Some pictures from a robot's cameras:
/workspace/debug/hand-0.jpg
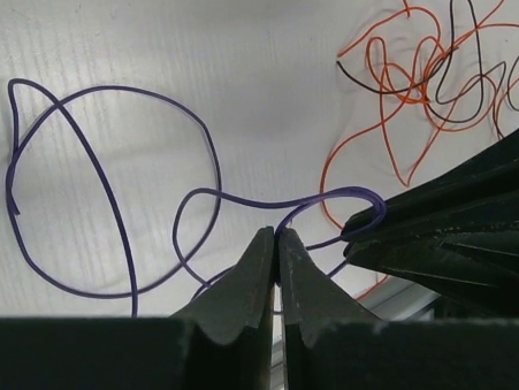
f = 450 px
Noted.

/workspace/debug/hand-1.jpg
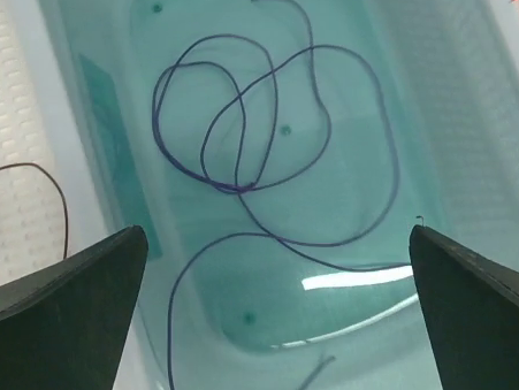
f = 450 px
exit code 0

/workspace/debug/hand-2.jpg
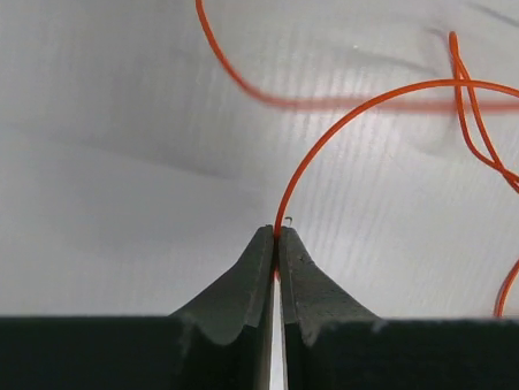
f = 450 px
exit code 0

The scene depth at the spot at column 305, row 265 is 4.3 inches.
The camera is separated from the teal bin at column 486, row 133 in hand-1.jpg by 12.9 inches.
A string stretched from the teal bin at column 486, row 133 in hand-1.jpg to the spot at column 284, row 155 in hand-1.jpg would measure 6.0 inches.
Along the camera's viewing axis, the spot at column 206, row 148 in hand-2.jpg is 6.1 inches out.
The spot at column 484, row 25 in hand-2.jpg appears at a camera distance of 6.0 inches.
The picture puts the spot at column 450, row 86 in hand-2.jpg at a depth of 6.2 inches.
